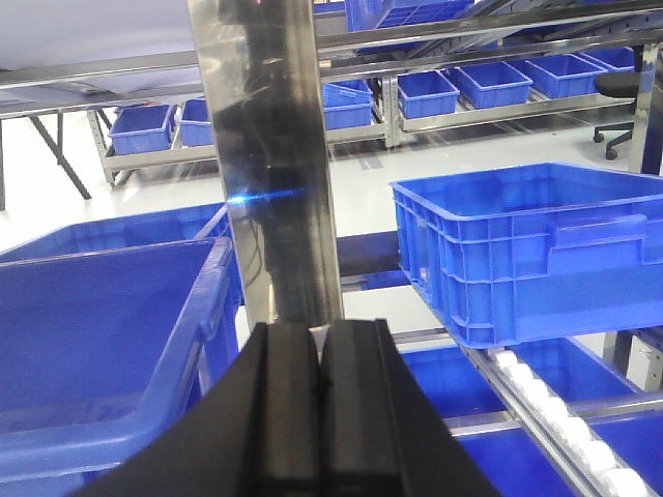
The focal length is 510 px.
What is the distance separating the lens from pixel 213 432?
7.9cm

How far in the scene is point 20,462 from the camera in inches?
8.69

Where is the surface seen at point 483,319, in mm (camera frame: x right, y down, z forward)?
(181, 108, 580)

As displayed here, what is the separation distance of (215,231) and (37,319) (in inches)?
11.08

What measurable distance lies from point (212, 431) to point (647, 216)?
59.7 cm

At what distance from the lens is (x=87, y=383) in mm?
551

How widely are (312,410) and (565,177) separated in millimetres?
901

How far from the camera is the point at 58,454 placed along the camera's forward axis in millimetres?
222

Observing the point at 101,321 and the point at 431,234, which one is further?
the point at 431,234

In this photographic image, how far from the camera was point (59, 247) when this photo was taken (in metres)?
0.890

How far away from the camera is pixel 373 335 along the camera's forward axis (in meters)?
0.108

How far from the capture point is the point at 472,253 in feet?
1.856

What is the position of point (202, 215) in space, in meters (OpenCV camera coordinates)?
(-0.222, -0.014, 0.942)

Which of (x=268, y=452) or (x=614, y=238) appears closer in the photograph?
(x=268, y=452)

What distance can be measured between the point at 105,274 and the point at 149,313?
60 mm

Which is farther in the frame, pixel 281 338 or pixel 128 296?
pixel 128 296

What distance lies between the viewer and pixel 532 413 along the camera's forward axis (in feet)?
1.622
